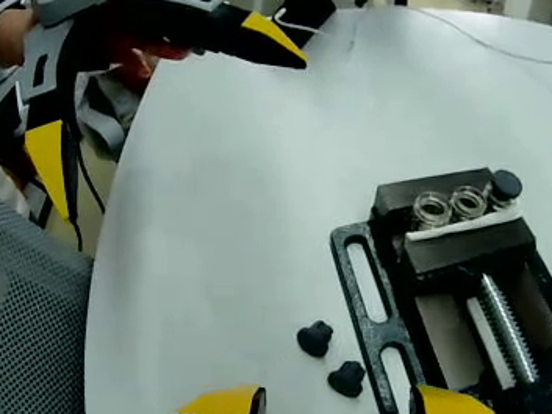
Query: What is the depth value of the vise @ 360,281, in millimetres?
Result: 191 mm
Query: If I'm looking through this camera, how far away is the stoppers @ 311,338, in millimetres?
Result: 163 mm
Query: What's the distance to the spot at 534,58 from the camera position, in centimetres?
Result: 39 cm
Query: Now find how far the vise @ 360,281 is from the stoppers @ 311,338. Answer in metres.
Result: 0.05 m
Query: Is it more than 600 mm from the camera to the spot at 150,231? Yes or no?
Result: No
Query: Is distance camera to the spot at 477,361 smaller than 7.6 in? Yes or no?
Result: Yes
